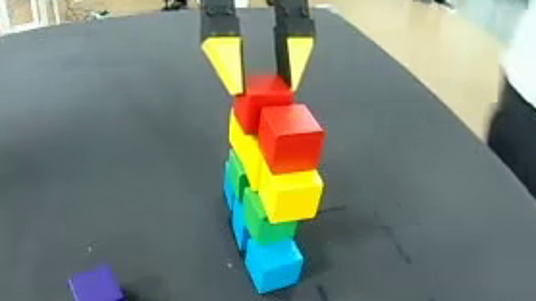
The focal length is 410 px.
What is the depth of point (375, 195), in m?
0.363
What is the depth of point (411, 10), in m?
3.309
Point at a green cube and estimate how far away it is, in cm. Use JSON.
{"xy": [261, 228], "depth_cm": 26.6}
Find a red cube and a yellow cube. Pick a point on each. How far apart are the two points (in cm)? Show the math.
Red cube: at (292, 136), depth: about 22.7 cm
Yellow cube: at (292, 193), depth: about 23.9 cm
Gap across the image: about 3.3 cm
Depth gap = 23.9 - 22.7 = 1.2 cm
Total distance = sqrt(gap across the image^2 + depth gap^2) = sqrt(3.3^2 + 1.2^2) = 3.5 cm
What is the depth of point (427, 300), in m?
0.277
